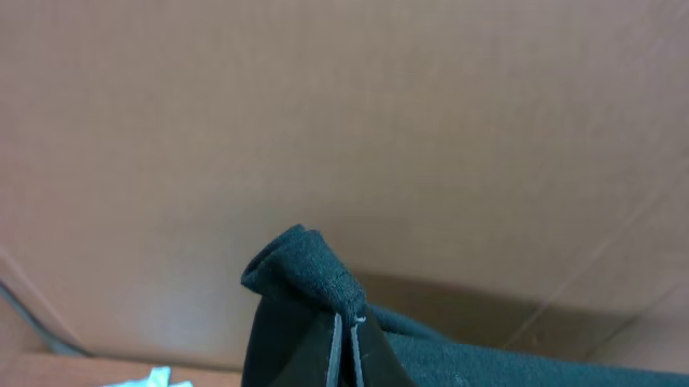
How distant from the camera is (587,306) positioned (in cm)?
42.8

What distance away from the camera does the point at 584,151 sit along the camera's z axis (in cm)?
28.6

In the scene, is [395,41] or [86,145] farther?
[86,145]

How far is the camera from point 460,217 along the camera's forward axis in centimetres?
34.1

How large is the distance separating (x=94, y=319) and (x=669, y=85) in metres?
0.749

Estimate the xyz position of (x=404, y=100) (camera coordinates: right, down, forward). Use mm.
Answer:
(45, -72, 267)

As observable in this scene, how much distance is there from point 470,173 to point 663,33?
0.504ft

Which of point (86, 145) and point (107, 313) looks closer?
point (86, 145)

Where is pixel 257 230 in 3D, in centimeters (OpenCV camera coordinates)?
(-9.4, 3.9, 37.4)

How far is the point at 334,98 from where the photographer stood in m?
0.270

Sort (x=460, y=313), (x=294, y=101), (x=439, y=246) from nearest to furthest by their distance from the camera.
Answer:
(x=294, y=101) < (x=439, y=246) < (x=460, y=313)

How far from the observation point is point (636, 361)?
51.0cm

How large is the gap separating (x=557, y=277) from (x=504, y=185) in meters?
0.163

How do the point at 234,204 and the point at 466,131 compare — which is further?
the point at 234,204

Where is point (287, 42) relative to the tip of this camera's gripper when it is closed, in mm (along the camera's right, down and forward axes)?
(-40, -141, 151)

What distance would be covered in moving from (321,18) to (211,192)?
19.7 cm

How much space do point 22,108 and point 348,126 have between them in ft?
0.929

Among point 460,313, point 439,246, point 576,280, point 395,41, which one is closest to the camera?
point 395,41

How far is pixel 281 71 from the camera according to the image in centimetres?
26.0

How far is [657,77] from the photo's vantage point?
245 millimetres

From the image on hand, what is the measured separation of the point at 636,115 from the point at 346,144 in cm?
22.5

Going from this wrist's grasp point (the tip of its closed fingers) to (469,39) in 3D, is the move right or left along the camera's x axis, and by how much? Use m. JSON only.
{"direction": "right", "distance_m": 0.085}

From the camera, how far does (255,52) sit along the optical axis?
0.252m

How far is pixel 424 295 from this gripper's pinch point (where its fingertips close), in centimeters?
35.4

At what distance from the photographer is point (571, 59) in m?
0.240

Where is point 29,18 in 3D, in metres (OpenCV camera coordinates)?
(-0.228, -0.127, 0.251)

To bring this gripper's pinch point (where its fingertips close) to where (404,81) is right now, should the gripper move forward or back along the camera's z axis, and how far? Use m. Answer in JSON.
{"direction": "forward", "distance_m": 0.163}
